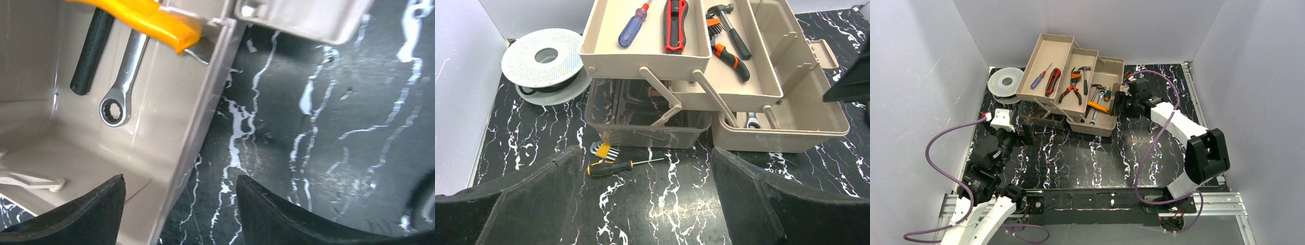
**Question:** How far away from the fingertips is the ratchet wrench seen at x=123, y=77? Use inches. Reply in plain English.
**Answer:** I'd put it at 5.7 in.

